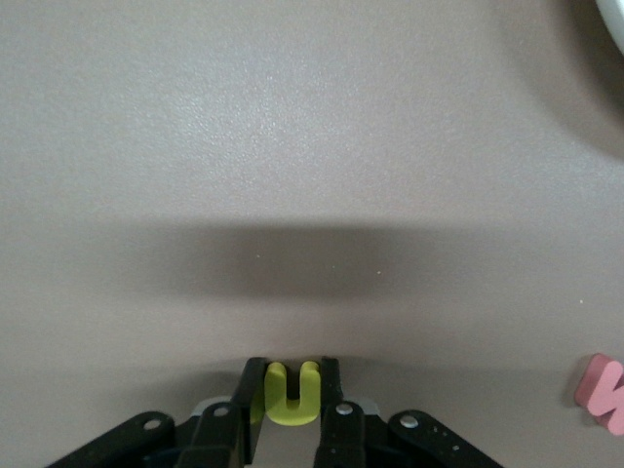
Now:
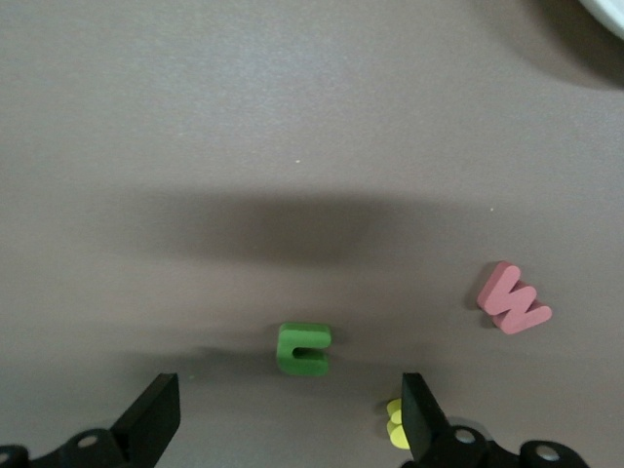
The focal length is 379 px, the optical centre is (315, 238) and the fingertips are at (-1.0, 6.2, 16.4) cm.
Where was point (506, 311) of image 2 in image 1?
[611, 411]
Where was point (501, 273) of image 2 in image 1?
[602, 369]
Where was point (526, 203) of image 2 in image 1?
[617, 291]
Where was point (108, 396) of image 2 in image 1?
out of view
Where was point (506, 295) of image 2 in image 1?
[610, 394]
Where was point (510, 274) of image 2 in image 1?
[612, 371]
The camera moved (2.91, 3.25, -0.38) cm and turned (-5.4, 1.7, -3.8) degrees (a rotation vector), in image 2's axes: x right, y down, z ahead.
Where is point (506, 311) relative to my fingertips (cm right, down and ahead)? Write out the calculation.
Same point in image 1: (611, 411)
Lens distortion: small
Without the rotation = (611, 411) rotated by (5.4, -1.7, 3.8) degrees = (572, 384)
Parallax in y = 384 - 311 = 73 px
Pixels from centre = 384 - 238 = 146 px
Depth = (focal length * move down - pixels from centre * move ahead) / parallax = (379 * 3.25 - 146 * (-0.38)) / 73 = (1231.75 - (-55.48)) / 73 = 1287.23 / 73 = 17.6 cm
Right of the camera = (x - centre x) * depth / focal length = (506 - 315) * 17.6 / 379 = 8.9 cm
Down from the camera = (y - centre y) * depth / focal length = (311 - 238) * 17.6 / 379 = 3.4 cm
Offset = (right, down, depth) - fingertips = (8.9, 3.4, 17.6) - (-1.0, 6.2, 16.4) = (9.9, -2.8, 1.2) cm
Is that point where the fingertips would close? no
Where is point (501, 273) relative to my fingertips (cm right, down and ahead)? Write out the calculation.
Same point in image 1: (602, 369)
Lens distortion: small
Without the rotation = (602, 369) rotated by (5.4, -1.7, 3.8) degrees = (569, 345)
Parallax in y = 345 - 273 = 72 px
Pixels from centre = 345 - 238 = 107 px
Depth = (focal length * move down - pixels from centre * move ahead) / parallax = (379 * 3.25 - 107 * (-0.38)) / 72 = (1231.75 - (-40.66)) / 72 = 1272.41 / 72 = 17.7 cm
Right of the camera = (x - centre x) * depth / focal length = (501 - 315) * 17.7 / 379 = 8.7 cm
Down from the camera = (y - centre y) * depth / focal length = (273 - 238) * 17.7 / 379 = 1.6 cm
Offset = (right, down, depth) - fingertips = (8.7, 1.6, 17.7) - (-1.0, 6.2, 16.4) = (9.7, -4.6, 1.3) cm
Is that point where the fingertips would close? no
